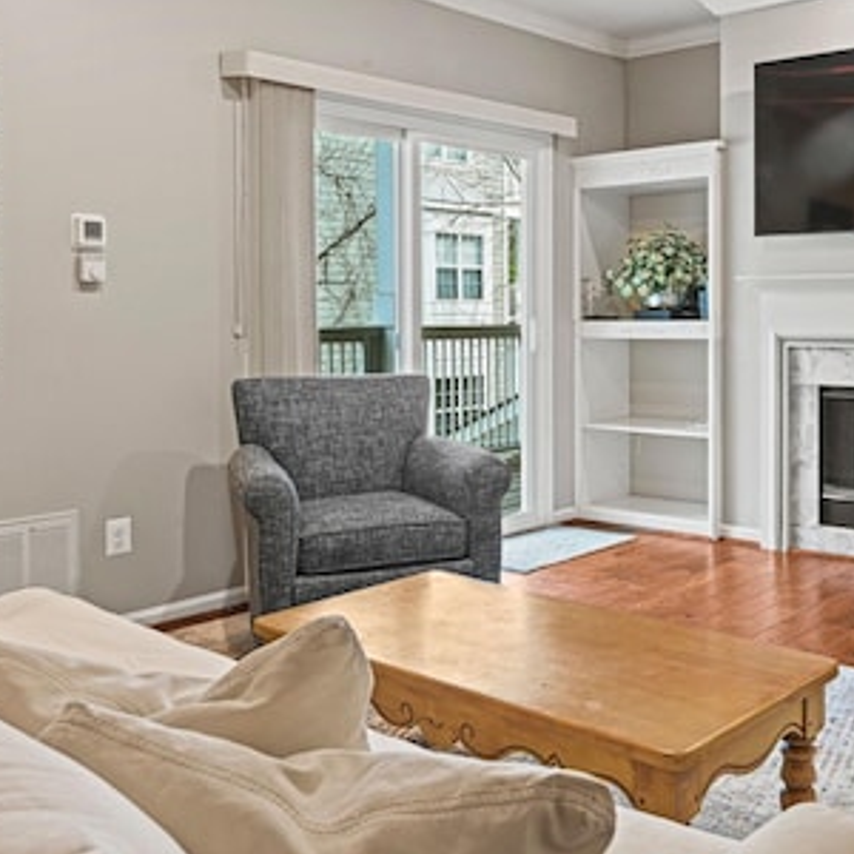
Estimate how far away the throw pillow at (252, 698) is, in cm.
99.8
